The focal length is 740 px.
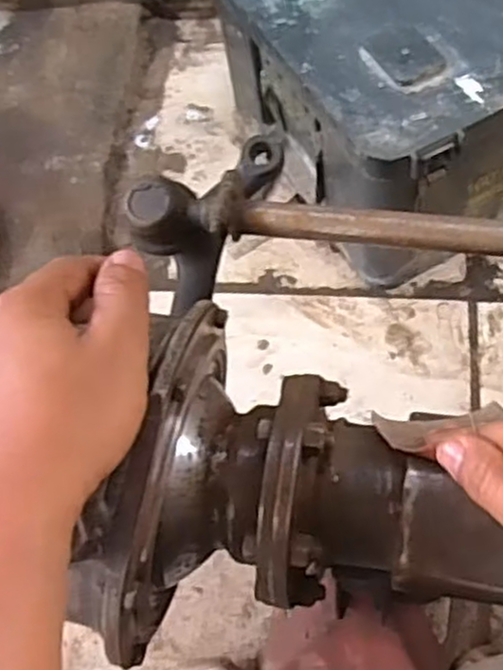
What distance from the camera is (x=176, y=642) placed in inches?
26.47

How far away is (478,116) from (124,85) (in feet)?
1.665

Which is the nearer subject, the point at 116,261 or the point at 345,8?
the point at 116,261

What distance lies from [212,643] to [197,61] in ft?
2.343

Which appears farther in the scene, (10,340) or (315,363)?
(315,363)

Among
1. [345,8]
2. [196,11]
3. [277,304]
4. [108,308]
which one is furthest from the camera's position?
[196,11]

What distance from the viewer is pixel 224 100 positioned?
3.133 feet

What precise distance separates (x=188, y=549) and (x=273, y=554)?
0.056 meters

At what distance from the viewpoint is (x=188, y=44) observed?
101.5 centimetres

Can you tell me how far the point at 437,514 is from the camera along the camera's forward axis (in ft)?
1.121

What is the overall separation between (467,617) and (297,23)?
1.865 ft

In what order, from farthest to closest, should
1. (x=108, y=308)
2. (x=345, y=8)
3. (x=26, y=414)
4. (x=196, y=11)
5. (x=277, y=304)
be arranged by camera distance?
(x=196, y=11) → (x=277, y=304) → (x=345, y=8) → (x=108, y=308) → (x=26, y=414)

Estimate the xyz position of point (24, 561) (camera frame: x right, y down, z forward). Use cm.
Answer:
(-7.4, 7.5, 25.7)

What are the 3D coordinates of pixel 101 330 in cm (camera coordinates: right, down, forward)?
(-5.9, -0.2, 30.4)

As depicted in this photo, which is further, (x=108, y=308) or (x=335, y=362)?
(x=335, y=362)

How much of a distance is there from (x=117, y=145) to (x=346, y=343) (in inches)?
15.20

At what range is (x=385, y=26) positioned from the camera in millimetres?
693

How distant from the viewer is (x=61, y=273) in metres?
0.328

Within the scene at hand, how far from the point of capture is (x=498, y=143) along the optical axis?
682 millimetres

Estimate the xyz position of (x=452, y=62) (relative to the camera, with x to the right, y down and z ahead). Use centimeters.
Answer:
(18.5, -25.2, 66.2)

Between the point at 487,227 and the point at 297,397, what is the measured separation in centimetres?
15.4

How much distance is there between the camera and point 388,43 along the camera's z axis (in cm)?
67.9

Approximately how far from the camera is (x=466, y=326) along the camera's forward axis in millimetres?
778
